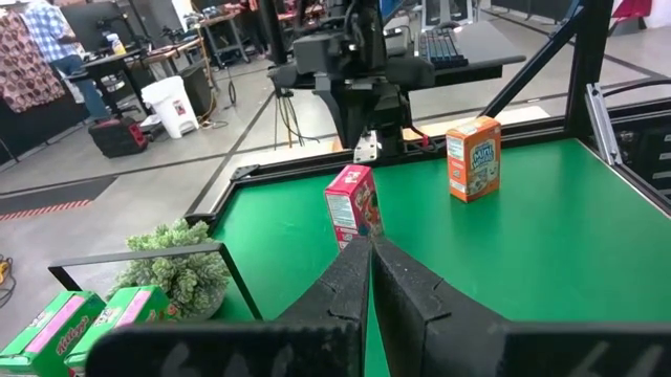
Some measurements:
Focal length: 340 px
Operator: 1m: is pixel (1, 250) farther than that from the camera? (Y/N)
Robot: Y
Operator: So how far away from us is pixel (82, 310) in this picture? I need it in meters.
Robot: The camera is 0.312m from pixel (82, 310).
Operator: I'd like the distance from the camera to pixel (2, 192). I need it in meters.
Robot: Estimated at 3.723m.
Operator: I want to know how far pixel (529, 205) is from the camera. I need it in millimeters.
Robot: Roughly 530mm.
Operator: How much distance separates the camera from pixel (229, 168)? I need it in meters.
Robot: About 2.991m from the camera.
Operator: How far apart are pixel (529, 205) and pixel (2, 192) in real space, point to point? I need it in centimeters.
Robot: The distance is about 513.1cm.
